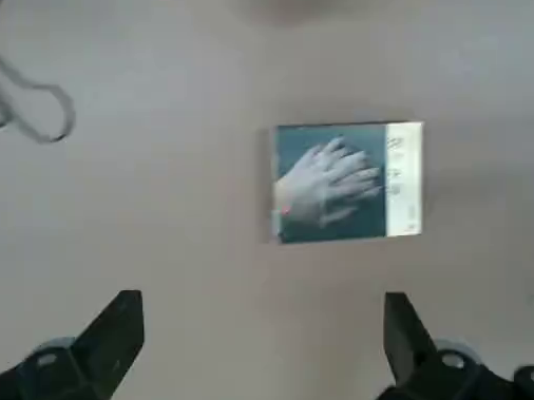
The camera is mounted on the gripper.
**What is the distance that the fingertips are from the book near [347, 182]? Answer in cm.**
Around 43.2 cm.

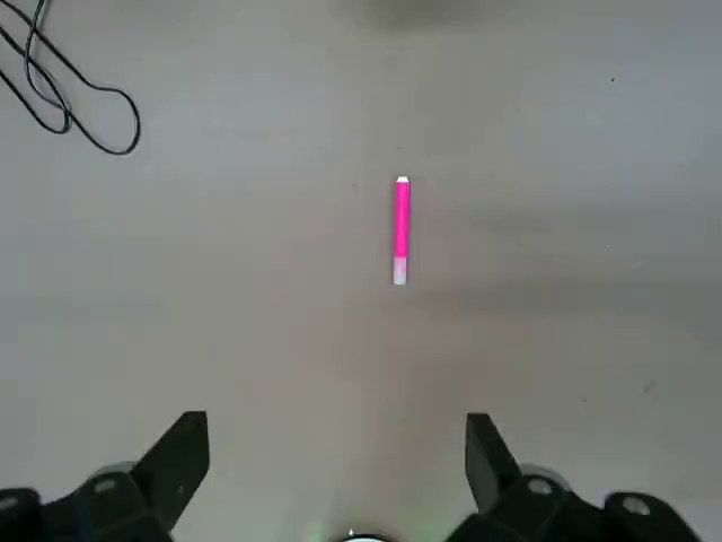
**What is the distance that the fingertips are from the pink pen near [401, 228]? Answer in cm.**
Around 40.7 cm.

